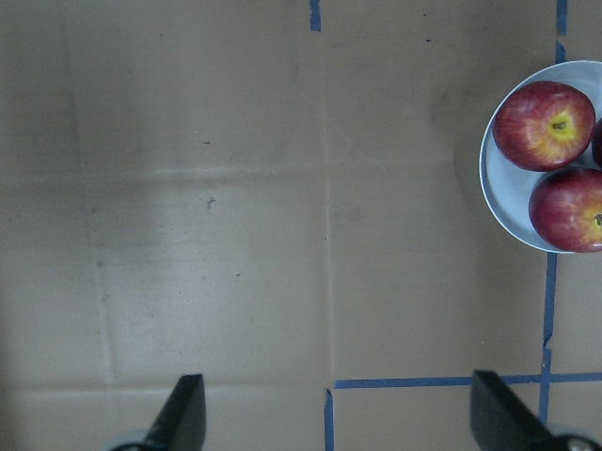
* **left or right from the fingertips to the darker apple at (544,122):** Right.
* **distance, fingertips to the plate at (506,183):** 13.5 inches.
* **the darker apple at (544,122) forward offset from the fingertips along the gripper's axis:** 8.5 inches.
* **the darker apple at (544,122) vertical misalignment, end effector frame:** Up by 4.8 inches.
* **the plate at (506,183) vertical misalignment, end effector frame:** Up by 2.8 inches.
